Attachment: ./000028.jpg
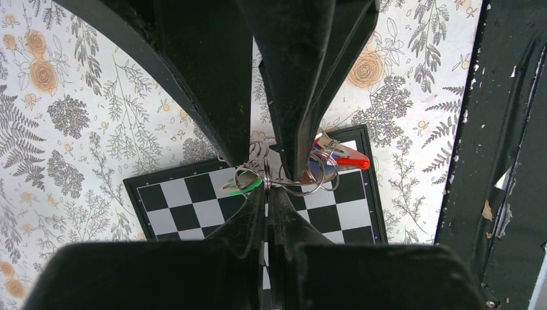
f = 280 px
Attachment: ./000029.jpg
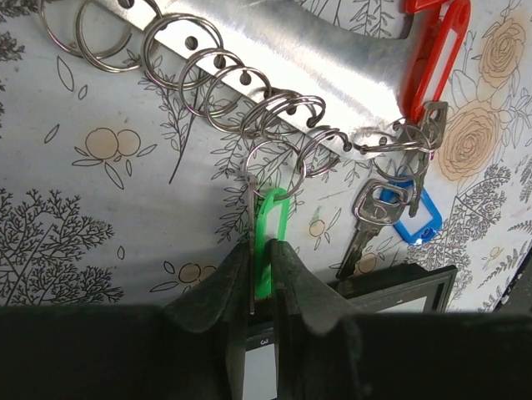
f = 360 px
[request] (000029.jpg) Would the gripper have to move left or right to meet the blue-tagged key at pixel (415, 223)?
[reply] Right
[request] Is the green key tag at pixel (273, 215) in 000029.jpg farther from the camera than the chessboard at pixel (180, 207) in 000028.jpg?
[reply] No
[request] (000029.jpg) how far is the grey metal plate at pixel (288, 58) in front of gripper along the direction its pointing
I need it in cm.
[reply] Approx. 3.6 centimeters
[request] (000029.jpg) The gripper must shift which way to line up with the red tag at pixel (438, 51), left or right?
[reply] Right
